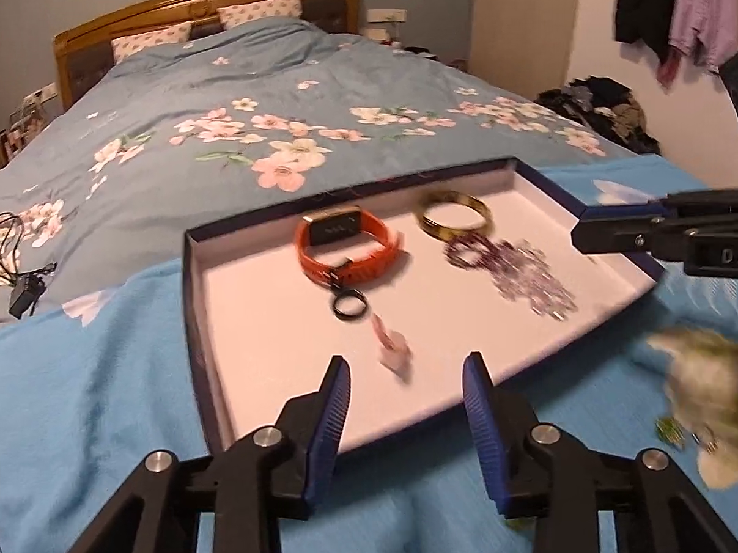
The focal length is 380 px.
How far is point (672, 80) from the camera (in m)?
1.193
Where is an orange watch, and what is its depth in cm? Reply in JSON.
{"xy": [338, 223], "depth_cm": 26.8}
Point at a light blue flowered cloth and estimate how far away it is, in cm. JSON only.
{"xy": [96, 388], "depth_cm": 16.0}
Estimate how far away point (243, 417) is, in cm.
16.9
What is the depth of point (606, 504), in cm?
6.1
